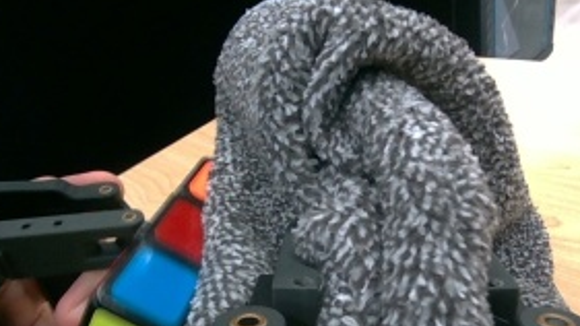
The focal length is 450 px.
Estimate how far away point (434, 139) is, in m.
0.079
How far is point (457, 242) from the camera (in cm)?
7.2
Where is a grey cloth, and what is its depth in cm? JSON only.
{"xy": [389, 213], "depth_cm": 7.8}
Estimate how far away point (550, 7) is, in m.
1.695
